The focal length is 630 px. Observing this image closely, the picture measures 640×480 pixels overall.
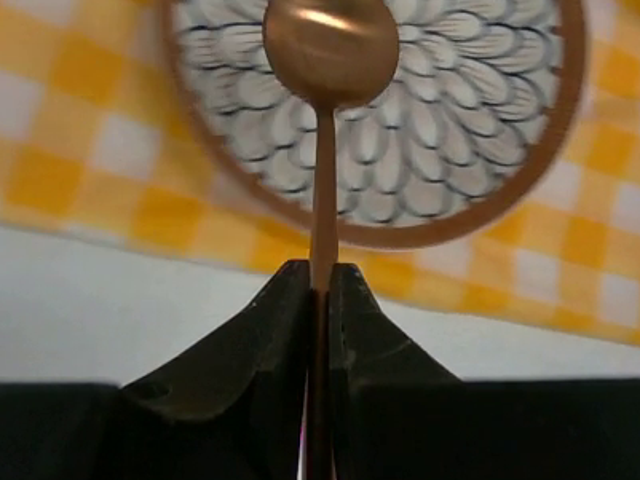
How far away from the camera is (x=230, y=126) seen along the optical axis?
10.57 inches

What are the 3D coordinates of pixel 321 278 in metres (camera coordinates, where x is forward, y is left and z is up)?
(0.138, -0.001, -0.008)

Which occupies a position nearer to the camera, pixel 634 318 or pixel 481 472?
pixel 481 472

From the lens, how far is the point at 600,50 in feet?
1.073

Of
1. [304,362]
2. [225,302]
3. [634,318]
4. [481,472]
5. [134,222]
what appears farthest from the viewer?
[634,318]

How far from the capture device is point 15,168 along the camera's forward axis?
258mm

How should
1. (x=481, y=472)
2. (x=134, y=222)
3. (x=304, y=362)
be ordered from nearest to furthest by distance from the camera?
(x=481, y=472), (x=304, y=362), (x=134, y=222)

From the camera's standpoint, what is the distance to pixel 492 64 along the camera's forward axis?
31.0 centimetres

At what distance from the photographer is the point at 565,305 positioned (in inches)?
12.60

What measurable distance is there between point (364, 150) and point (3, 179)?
155mm

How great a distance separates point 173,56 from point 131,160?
4.9 cm

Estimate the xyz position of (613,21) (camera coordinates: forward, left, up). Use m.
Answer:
(0.329, -0.163, 0.121)

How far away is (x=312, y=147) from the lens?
289 millimetres

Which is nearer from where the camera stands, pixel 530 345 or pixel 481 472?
pixel 481 472

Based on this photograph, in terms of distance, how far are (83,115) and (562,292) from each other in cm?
24.5

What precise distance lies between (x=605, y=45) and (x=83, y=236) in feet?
0.929

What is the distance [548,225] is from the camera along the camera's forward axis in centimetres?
31.9

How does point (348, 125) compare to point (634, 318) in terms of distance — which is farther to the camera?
point (634, 318)

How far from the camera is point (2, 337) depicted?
0.894ft

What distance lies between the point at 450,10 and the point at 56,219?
0.687ft

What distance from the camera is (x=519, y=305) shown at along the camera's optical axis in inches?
12.39

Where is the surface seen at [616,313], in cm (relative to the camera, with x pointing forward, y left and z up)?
(32.7, -15.9, -3.9)

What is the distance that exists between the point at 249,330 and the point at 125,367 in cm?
20.3
